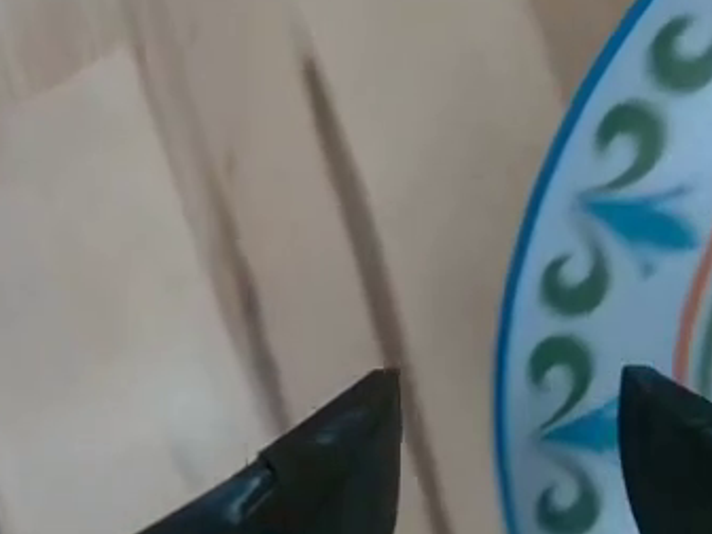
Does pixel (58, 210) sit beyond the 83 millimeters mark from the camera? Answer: Yes
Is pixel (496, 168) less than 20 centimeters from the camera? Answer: Yes
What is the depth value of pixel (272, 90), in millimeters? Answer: 148 millimeters
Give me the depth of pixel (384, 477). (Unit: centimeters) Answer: 8.5 centimeters
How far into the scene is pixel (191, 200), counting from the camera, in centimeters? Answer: 16.1 centimeters
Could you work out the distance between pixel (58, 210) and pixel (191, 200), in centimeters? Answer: 4.1 centimeters
